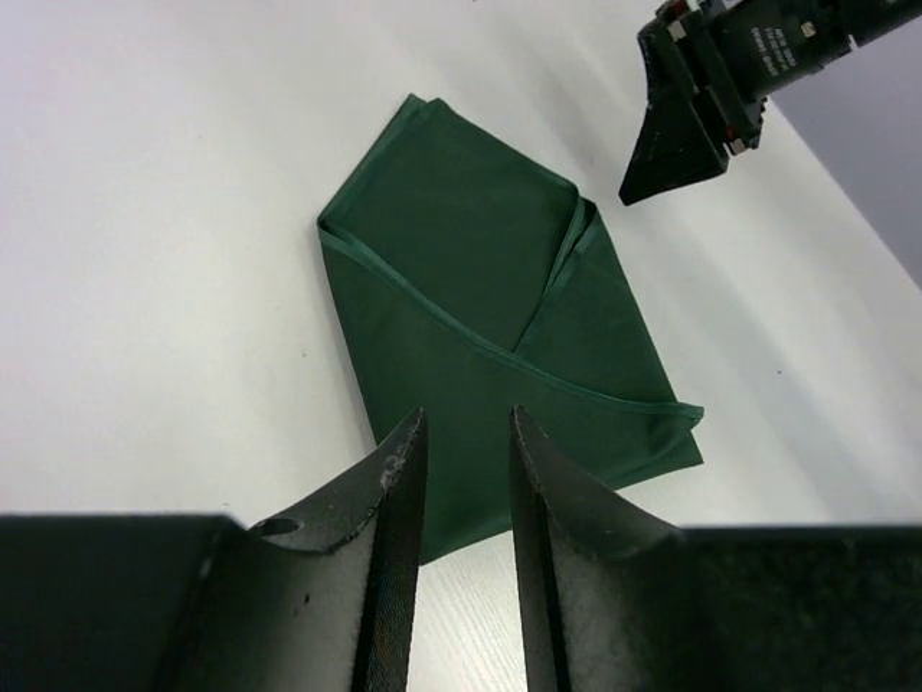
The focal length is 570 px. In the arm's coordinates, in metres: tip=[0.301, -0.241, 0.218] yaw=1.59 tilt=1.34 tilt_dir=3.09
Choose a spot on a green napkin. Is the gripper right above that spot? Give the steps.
Green napkin: pixel (484, 302)
Going straight down, the gripper lands at: (361, 530)
Gap right in the picture ~ 0.075 m
Gap up in the picture ~ 0.163 m
Picture right, in the arm's axes = (cos(yaw), sin(yaw)) = (cos(1.59), sin(1.59)) = (-0.019, 1.000)
Picture up, in the arm's axes = (-sin(yaw), cos(yaw)) = (-1.000, -0.019)
Move = gap right * picture right + gap up * picture up = 0.075 * (-0.019, 1.000) + 0.163 * (-1.000, -0.019) = (-0.164, 0.072) m
Goal = tip + move = (0.301, -0.241) + (-0.164, 0.072) = (0.137, -0.169) m
Distance to move = sqrt((-0.164)**2 + 0.072**2) = 0.179 m
Lined up (within 0.02 m)? 0.179 >= 0.02, so no
